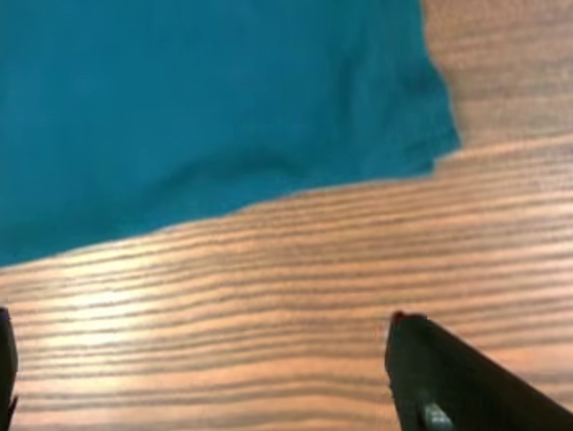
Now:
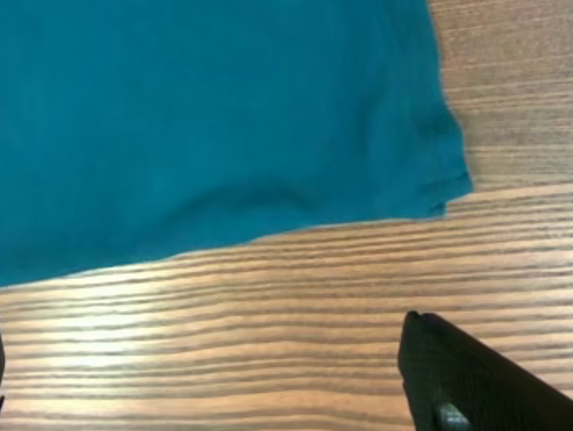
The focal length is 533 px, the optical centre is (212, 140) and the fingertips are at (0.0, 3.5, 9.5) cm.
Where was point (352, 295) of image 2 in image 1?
[344, 260]
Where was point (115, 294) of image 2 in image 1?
[106, 271]
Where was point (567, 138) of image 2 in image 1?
[555, 89]
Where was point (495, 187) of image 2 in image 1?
[484, 143]
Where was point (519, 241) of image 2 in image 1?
[510, 197]
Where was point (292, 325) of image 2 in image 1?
[285, 293]
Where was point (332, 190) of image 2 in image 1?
[318, 155]
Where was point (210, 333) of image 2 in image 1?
[203, 306]
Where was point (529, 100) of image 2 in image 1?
[516, 52]
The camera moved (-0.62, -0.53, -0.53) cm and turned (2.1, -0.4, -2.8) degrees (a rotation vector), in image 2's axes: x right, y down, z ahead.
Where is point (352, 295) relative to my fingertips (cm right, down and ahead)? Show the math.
In image 1: (344, 260)
Lens distortion: small
Without the rotation = (344, 260) rotated by (-2.1, 0.4, 2.8) degrees = (343, 287)
Parallax in x = 343 - 352 = -9 px, too small to triangulate
Depth by eye ≈ 26.3 cm
Right of the camera = (x - centre x) * depth / focal length = (352 - 212) * 26.3 / 533 = 6.9 cm
Down from the camera = (y - centre y) * depth / focal length = (295 - 140) * 26.3 / 533 = 7.6 cm
Offset = (right, down, depth) - fingertips = (6.9, 7.6, 26.3) - (0.0, 3.5, 9.5) = (6.9, 4.1, 16.8) cm
Is that point where the fingertips would close? no
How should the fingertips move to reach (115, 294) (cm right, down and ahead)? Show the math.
In image 1: (106, 271)
Lens distortion: small
Without the rotation = (106, 271) rotated by (-2.1, 0.4, 2.8) degrees = (102, 286)
Parallax in x = 102 - 115 = -13 px
Pixels from centre = 102 - 212 = -110 px
Depth = (focal length * move right - pixels from centre * move ahead) / parallax = (533 * (-0.62) - (-110) * (-0.53)) / (-13) = (-330.46 - 58.3) / (-13) = -388.76 / (-13) = 29.9 cm
Right of the camera = (x - centre x) * depth / focal length = (115 - 212) * 29.9 / 533 = -5.4 cm
Down from the camera = (y - centre y) * depth / focal length = (294 - 140) * 29.9 / 533 = 8.6 cm
Offset = (right, down, depth) - fingertips = (-5.4, 8.6, 29.9) - (0.0, 3.5, 9.5) = (-5.4, 5.1, 20.4) cm
Is that point where the fingertips would close? no
